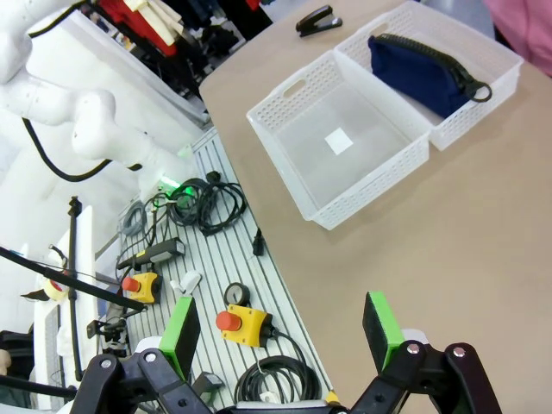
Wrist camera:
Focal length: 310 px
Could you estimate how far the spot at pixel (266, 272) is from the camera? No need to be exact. Approx. 27 inches
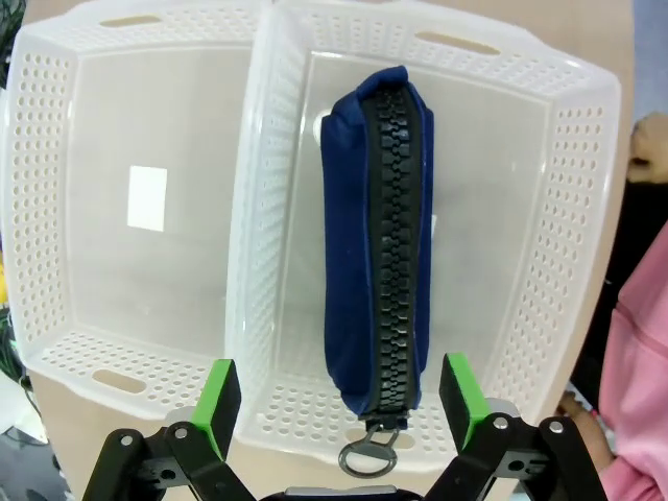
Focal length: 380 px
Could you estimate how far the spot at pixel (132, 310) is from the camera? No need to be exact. Approx. 12 inches
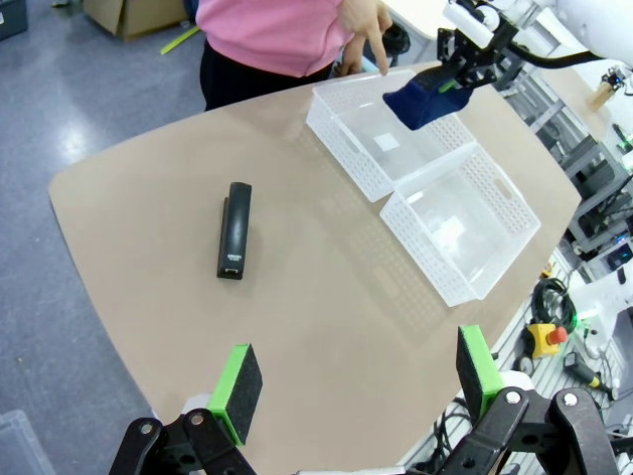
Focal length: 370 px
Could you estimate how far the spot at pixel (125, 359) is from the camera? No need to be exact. Approx. 14 inches
